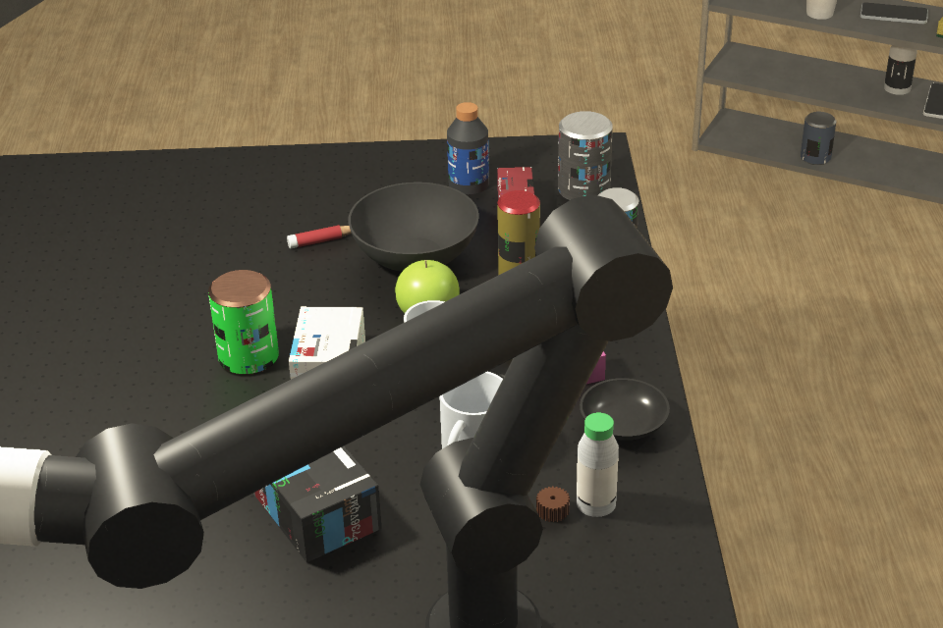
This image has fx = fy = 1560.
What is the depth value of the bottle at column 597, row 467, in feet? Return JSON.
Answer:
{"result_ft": 5.4}
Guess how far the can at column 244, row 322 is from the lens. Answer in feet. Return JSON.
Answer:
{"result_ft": 6.0}
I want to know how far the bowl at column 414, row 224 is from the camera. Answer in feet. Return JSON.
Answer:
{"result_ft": 7.0}
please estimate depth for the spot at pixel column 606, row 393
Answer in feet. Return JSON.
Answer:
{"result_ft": 6.0}
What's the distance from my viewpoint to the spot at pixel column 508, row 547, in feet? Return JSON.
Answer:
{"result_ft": 4.6}
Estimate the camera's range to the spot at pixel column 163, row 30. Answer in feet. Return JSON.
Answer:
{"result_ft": 14.6}
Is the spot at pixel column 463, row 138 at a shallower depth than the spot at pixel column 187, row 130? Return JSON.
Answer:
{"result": true}
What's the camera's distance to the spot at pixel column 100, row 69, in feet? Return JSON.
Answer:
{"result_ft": 14.0}
